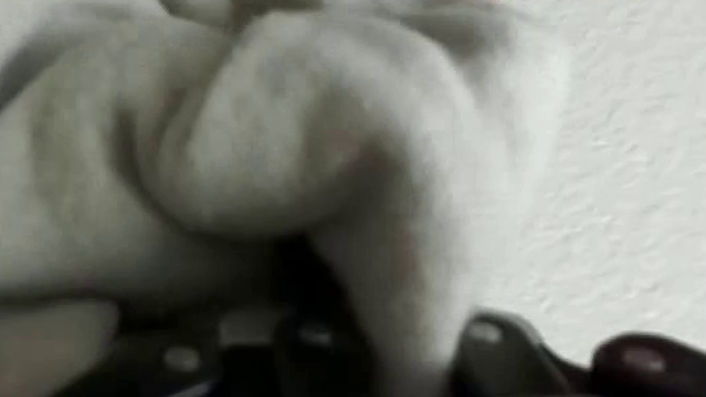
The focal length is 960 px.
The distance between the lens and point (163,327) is 14.7 cm.
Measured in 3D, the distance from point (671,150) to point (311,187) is 44.0 cm.
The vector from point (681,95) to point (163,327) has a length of 46.4 cm.
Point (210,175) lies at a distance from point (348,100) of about 2.1 cm.
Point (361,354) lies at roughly 12.7 cm from the camera.
